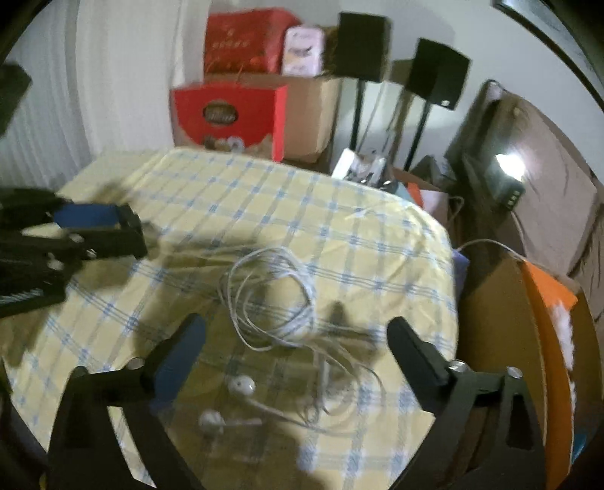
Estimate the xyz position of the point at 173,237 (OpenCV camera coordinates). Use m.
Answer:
(-0.116, -0.012, 0.199)

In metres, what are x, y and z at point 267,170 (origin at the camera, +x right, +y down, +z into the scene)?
(-0.036, -0.102, 0.286)

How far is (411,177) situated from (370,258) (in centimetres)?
52.9

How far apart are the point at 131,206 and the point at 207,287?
162 mm

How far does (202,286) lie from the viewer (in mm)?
169

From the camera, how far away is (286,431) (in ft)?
0.351

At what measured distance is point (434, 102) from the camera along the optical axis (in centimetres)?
52.6

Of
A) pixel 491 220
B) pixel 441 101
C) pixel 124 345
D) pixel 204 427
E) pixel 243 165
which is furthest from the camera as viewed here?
pixel 441 101

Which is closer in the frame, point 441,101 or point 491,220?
point 491,220

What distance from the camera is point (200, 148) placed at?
61.0 cm

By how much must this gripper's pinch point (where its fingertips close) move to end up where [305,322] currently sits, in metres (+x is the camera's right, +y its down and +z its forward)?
(0.006, 0.014, 0.030)

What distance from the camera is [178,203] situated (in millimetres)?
232

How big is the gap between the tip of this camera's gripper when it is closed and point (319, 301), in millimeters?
45

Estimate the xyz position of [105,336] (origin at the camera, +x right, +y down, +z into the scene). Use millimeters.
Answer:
(-148, 67, 126)

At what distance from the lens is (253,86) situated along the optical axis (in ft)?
1.485

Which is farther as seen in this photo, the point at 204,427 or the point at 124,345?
the point at 124,345

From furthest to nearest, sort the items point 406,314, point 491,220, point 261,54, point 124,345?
1. point 261,54
2. point 491,220
3. point 406,314
4. point 124,345

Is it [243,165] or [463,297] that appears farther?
[243,165]

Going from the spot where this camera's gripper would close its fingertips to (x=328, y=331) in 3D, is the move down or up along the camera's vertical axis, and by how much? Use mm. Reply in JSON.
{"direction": "down", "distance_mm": 21}

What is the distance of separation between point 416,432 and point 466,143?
97.7cm

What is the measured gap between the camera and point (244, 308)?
162 millimetres

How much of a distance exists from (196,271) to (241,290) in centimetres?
4.3

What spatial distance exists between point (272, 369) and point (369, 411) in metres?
0.070

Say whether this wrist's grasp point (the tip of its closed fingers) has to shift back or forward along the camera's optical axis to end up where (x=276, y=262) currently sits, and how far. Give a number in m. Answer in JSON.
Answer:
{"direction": "forward", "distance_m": 0.063}

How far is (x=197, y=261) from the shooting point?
18.4 cm

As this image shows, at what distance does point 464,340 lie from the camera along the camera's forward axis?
0.575ft

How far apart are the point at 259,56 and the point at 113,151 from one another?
0.433m
